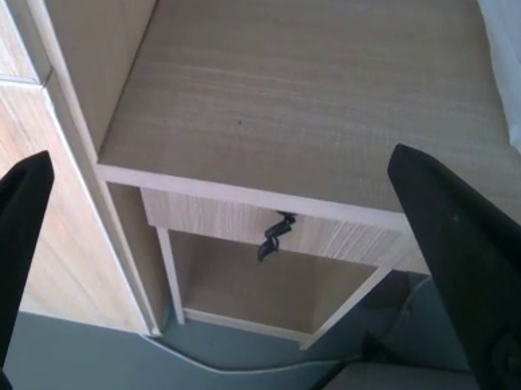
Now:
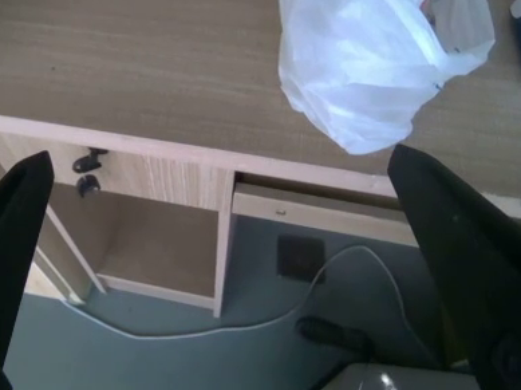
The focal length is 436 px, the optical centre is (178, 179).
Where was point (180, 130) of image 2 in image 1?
hidden
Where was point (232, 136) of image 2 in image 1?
hidden
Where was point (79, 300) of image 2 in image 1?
[158, 333]
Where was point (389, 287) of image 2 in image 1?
hidden
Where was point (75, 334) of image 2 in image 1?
[155, 369]
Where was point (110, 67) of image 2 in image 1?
[305, 121]
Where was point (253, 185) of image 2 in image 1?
hidden
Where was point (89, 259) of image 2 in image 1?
[182, 295]
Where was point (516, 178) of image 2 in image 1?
out of view
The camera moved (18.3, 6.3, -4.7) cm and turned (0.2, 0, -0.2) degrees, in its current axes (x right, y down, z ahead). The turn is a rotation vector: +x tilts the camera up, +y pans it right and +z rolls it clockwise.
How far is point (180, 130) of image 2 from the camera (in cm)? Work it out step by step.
In image 1: hidden, so can't triangulate
Depth by eye ≈ 39.7 cm
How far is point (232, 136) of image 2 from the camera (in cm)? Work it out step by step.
In image 1: hidden, so can't triangulate
Depth by eye ≈ 39.2 cm
